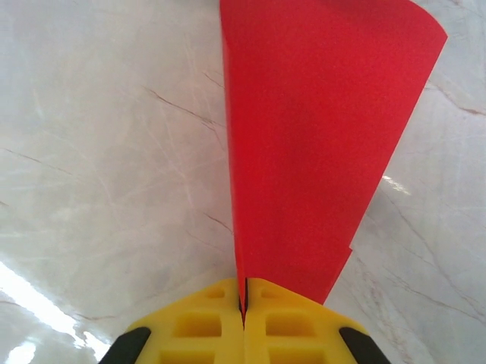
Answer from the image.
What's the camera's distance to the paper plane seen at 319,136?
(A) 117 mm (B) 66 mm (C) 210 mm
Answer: A
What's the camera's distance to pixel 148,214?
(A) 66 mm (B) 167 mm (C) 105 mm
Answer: C
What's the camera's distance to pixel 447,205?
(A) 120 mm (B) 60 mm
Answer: A
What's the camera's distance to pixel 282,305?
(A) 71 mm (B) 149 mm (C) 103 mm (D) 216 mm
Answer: A
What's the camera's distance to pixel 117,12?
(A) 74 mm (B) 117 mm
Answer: B
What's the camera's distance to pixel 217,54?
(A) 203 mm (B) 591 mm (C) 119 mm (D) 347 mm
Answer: C
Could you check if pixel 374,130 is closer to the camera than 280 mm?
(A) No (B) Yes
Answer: B
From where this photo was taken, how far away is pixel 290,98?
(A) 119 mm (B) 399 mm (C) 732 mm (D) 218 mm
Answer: A
